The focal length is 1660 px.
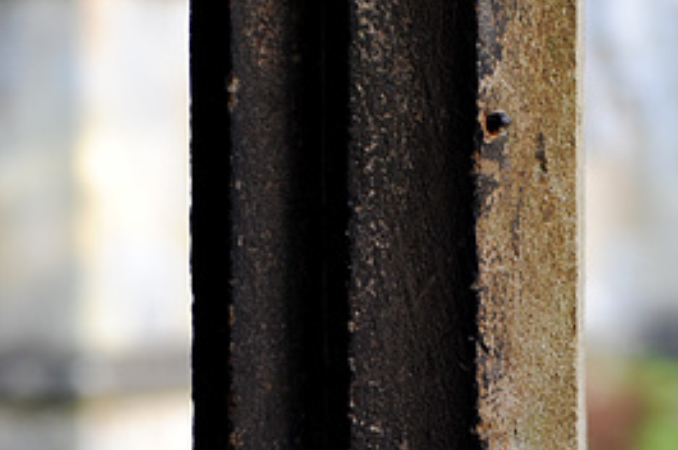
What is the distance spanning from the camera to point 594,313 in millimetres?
12591

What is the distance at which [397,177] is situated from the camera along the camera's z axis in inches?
41.3

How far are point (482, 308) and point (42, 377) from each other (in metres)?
8.15

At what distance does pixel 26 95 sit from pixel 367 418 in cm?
840

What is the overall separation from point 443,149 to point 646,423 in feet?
33.6

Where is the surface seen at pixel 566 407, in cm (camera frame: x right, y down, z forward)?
(15, 12, 107)

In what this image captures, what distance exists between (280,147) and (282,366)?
142 millimetres

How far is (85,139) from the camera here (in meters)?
9.09

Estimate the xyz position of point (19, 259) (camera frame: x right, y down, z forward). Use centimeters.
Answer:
(-173, 19, 924)

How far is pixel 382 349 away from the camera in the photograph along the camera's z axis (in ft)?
3.43

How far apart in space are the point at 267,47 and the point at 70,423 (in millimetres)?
8054

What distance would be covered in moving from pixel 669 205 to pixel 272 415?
12002 mm

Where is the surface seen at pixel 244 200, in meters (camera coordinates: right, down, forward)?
(-0.06, -0.02, 1.07)

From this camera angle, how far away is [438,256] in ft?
3.43

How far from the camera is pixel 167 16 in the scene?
9339 millimetres

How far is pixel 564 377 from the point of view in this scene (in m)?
1.07

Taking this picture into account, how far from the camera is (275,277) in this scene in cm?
108

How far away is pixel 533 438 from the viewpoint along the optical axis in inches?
41.5
